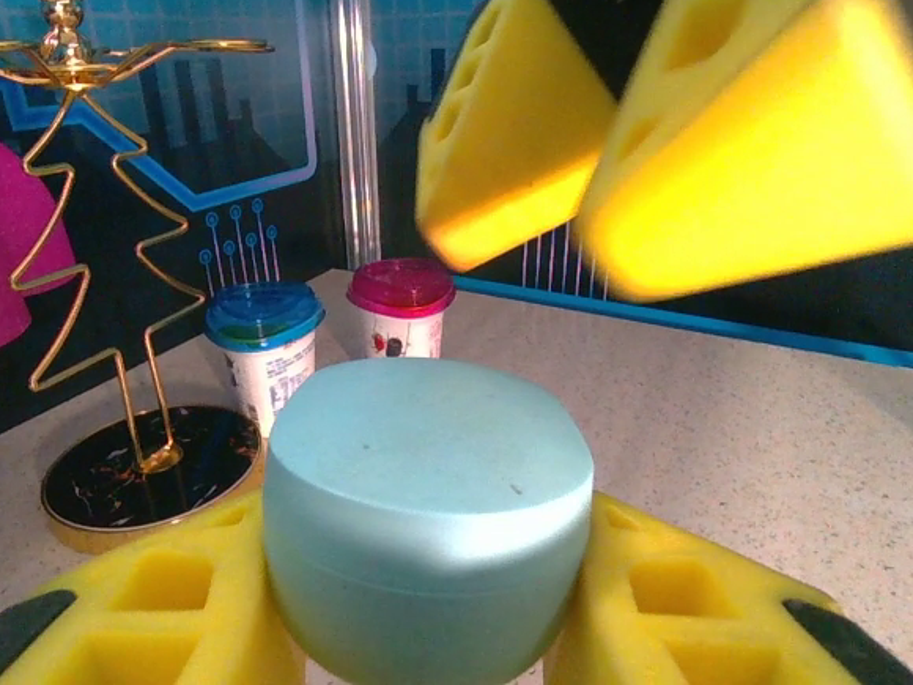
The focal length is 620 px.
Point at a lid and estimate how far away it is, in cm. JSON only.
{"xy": [249, 315], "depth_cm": 47.6}
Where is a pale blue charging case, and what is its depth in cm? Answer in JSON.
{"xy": [432, 481], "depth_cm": 6.2}
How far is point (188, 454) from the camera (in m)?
0.460
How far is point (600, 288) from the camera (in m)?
0.787
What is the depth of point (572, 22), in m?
0.131
